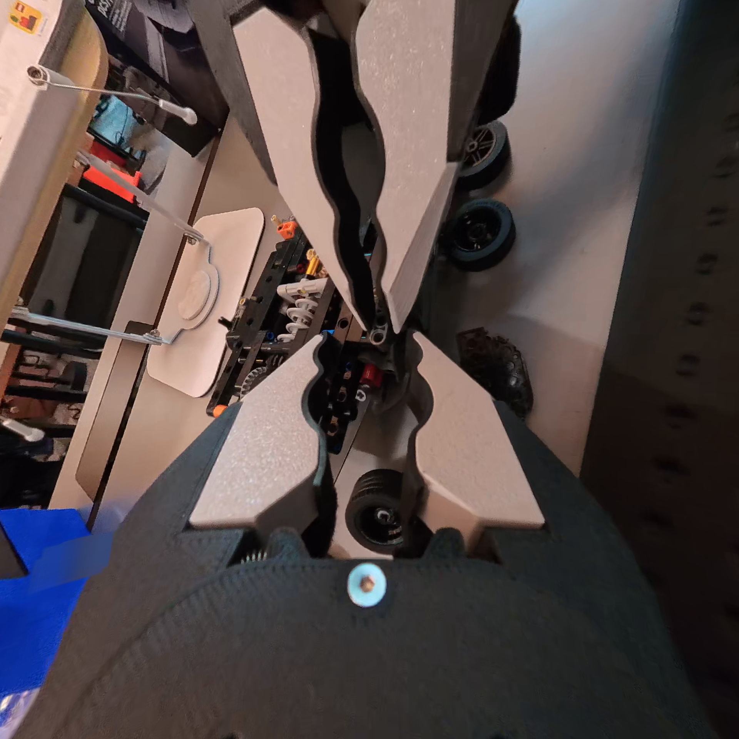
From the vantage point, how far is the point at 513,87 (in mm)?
98

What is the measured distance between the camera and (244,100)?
9.8 centimetres

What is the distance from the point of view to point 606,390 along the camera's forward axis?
14.7 centimetres

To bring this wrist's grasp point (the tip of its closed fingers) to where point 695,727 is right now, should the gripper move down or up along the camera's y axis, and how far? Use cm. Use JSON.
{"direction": "down", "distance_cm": 6.1}

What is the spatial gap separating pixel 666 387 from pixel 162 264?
58.0 cm

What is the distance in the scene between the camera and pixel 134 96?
0.23 metres

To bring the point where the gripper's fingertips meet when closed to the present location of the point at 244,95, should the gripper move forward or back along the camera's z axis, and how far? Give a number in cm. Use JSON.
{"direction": "back", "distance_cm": 5.4}

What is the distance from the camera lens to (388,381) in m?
0.17

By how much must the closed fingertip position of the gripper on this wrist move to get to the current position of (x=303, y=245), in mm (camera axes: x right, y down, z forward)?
(-40, -61, 38)

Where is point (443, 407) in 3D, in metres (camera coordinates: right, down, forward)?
(0.022, 0.011, 0.091)

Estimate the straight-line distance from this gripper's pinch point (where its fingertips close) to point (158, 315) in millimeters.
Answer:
422

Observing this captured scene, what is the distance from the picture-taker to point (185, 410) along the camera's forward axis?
35.2 centimetres

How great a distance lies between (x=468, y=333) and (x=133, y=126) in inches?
189.60

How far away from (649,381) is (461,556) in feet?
0.43

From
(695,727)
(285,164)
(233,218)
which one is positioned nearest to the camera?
(695,727)

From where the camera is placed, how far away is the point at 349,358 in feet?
0.50

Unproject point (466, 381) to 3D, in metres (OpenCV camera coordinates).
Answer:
(0.032, 0.004, 0.102)

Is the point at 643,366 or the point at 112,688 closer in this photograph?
the point at 112,688

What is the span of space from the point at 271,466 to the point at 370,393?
9.3 cm

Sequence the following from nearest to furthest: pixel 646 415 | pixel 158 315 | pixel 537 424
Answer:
pixel 646 415 → pixel 537 424 → pixel 158 315

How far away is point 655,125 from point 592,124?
33 mm

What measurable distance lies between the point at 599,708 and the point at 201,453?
8.2cm

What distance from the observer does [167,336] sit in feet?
1.29

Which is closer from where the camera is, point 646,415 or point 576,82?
point 646,415

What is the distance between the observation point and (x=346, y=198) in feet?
0.36

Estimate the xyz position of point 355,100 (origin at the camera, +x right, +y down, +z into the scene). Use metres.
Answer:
(-0.005, -0.093, 0.107)
